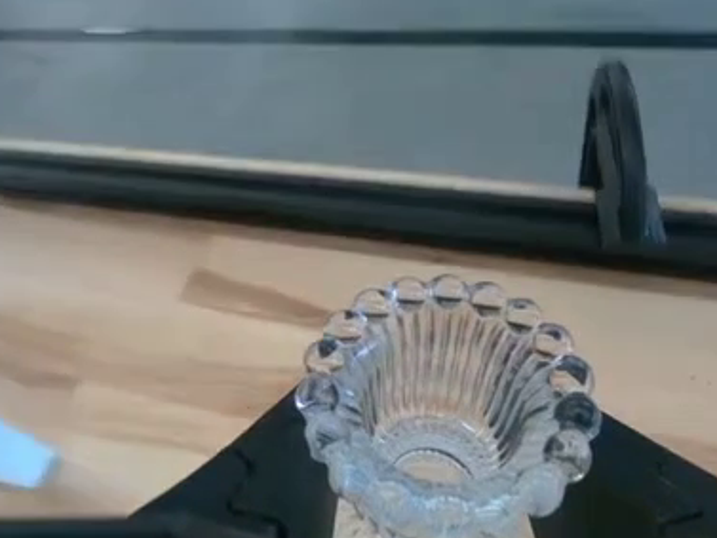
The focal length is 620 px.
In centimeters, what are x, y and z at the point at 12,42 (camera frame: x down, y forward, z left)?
(-82.3, 227.8, 126.1)

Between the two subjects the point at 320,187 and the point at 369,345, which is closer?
the point at 369,345

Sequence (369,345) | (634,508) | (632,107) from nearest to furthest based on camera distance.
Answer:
1. (634,508)
2. (369,345)
3. (632,107)

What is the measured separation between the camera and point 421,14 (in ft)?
6.206

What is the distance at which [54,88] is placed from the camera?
2.030 meters

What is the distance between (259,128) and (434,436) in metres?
1.691

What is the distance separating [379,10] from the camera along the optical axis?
194.6 centimetres

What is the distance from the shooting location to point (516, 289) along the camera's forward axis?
0.254 meters

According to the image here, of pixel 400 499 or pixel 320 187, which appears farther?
pixel 320 187

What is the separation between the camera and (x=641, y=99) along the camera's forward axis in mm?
1498

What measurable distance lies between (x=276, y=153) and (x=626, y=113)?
145.2 cm

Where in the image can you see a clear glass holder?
(444, 421)

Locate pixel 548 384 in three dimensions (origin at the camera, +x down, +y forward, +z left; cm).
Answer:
(1.6, 8.1, -2.6)

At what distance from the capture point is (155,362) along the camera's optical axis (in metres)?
0.269

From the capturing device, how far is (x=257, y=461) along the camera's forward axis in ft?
0.225

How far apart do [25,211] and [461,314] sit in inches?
12.88

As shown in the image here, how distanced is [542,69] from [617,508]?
1.733 metres

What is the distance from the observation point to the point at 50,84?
2.050m
